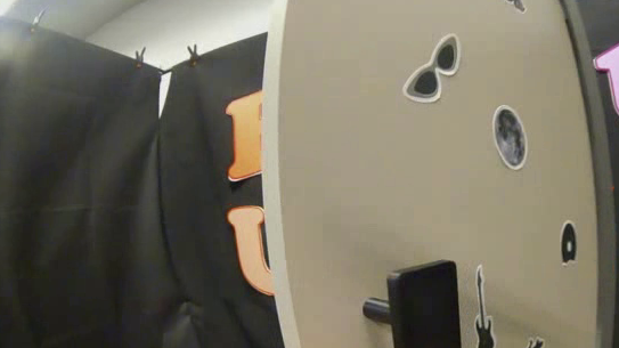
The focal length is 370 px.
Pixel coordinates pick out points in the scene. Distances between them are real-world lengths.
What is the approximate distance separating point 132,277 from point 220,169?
0.491 m

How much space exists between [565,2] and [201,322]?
1308 mm

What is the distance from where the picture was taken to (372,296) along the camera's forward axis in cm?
15.5

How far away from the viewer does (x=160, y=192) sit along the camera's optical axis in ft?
4.108

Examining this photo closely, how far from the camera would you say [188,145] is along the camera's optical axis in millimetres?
1272

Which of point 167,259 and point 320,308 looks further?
point 167,259

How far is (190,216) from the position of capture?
4.018 feet

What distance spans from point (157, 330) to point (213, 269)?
306mm

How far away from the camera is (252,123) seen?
119.8 cm

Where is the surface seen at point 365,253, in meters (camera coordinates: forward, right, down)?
(0.158, 0.024, 0.040)

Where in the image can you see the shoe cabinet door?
[385, 147]

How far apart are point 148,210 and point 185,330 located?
17.99 inches

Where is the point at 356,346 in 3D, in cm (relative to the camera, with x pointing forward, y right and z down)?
(14.5, 1.6, 8.4)

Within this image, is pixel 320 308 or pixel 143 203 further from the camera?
pixel 143 203

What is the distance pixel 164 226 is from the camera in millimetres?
1218

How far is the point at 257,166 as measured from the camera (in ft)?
3.782

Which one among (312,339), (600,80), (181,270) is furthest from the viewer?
(181,270)

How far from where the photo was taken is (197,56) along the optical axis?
1356 millimetres
